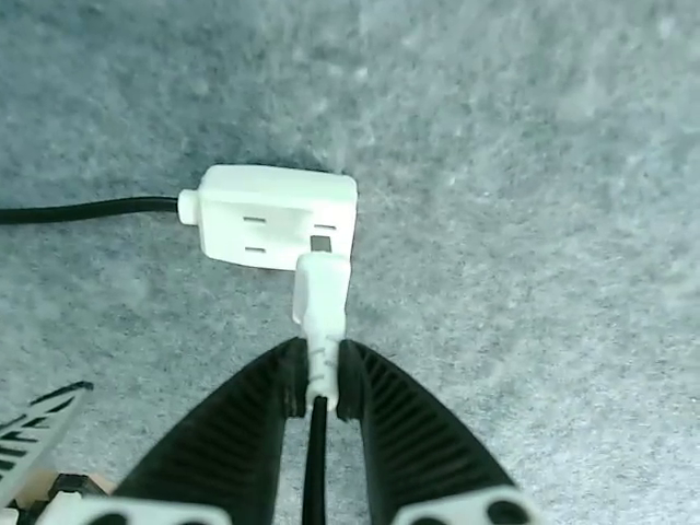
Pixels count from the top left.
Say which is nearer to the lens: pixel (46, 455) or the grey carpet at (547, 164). It looks like pixel (46, 455) is nearer.
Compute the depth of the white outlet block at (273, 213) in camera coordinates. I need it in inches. Its depth is about 5.9 in.
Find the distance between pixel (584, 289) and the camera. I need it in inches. About 7.7 in from the camera.
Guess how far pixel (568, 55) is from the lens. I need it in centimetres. 15.0 cm from the camera.
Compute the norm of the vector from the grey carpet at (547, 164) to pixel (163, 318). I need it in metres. 0.154 m
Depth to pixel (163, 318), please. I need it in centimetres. Roughly 19.6 cm from the viewpoint.
